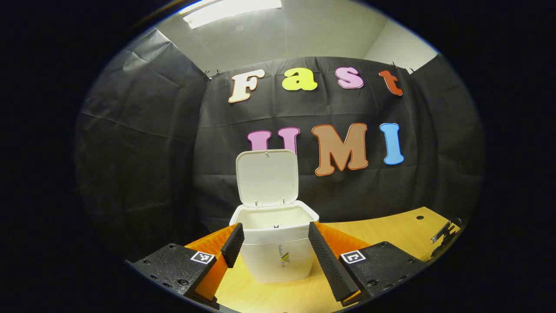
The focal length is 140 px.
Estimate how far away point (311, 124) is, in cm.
72.5
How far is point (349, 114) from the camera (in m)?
0.668
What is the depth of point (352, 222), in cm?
59.0
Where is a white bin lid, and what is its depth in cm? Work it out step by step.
Location: (267, 174)
Edges: (237, 180), (298, 175)
Apparent span = sqrt((298 - 237)^2 + (180 - 175)^2) = 61 px
True span ≈ 18.8 cm
Depth = focal length * true span / apparent span = 140 * 18.8 / 61 = 43.1 cm
